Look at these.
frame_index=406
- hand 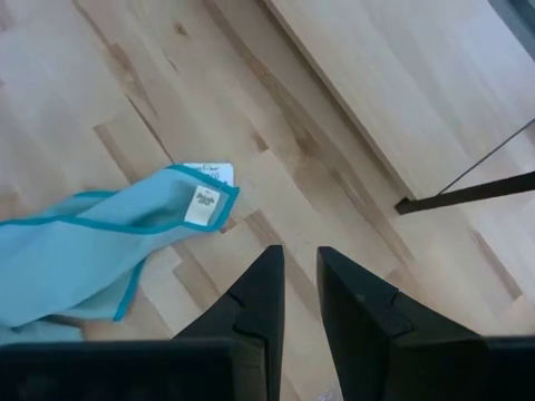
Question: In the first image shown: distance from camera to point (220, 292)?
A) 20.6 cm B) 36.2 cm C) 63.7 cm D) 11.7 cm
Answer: B

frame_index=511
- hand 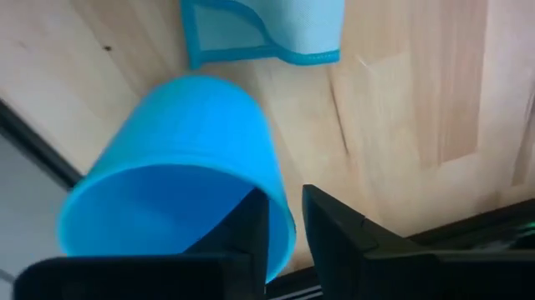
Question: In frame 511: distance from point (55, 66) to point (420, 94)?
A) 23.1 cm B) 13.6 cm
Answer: A

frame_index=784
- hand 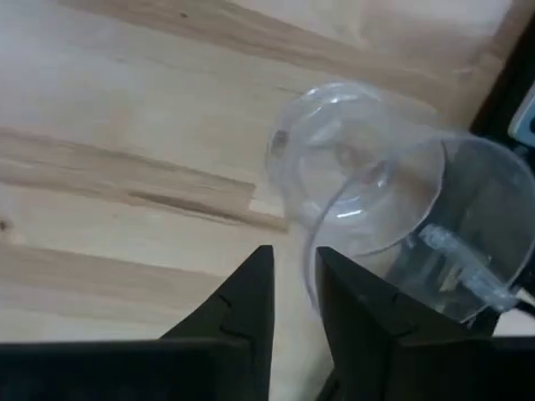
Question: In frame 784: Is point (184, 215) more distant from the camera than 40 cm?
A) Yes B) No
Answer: B

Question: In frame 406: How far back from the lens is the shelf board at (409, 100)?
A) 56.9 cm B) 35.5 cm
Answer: B

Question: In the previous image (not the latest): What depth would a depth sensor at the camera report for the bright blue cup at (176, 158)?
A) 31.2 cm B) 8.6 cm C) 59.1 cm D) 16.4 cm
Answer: B

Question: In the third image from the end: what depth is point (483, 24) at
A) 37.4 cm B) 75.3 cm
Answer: A

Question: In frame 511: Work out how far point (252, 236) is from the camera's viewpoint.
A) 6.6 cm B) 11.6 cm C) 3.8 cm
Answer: A

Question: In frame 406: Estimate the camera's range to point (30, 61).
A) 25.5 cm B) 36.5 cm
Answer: B

